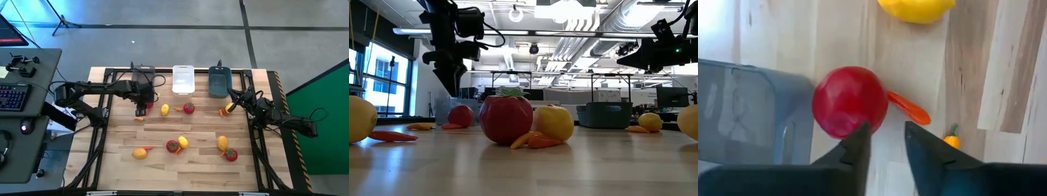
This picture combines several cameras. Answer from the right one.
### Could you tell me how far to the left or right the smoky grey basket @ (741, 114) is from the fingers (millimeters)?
Left by 166 mm.

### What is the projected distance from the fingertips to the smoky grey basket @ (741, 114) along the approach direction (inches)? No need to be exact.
4 in.

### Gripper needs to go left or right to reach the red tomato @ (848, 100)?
Left.

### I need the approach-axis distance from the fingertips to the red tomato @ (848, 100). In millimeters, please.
30 mm.

